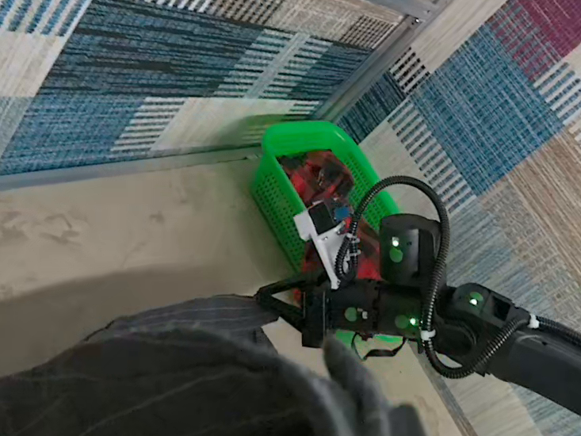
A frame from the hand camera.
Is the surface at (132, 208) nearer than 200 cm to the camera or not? yep
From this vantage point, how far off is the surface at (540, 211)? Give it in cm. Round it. 84 cm from the camera.
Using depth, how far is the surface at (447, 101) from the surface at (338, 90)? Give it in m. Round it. It comes to 0.22 m.
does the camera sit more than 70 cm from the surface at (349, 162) yep
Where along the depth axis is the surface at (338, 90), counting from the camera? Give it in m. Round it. That's 1.01 m.
